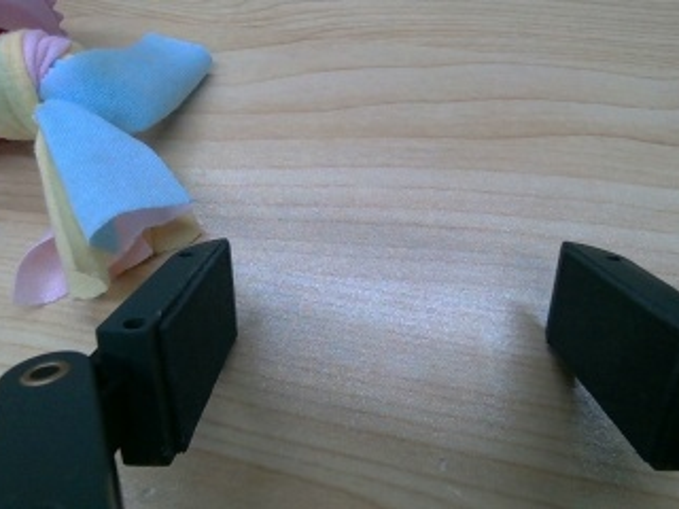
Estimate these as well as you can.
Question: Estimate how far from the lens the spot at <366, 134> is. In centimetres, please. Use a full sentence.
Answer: The depth of the spot at <366, 134> is 13.0 cm.

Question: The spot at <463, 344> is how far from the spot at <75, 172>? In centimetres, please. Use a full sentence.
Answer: distance from the spot at <75, 172> to the spot at <463, 344> is roughly 8.6 cm

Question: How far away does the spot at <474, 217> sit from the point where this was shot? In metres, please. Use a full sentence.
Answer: The camera is separated from the spot at <474, 217> by 0.116 m.

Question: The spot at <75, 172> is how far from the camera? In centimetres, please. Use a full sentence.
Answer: The range from the camera to the spot at <75, 172> is 9.0 cm.

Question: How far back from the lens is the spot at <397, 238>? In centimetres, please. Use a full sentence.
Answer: The spot at <397, 238> appears at a camera distance of 11.4 cm.

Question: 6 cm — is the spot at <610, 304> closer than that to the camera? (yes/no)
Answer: no

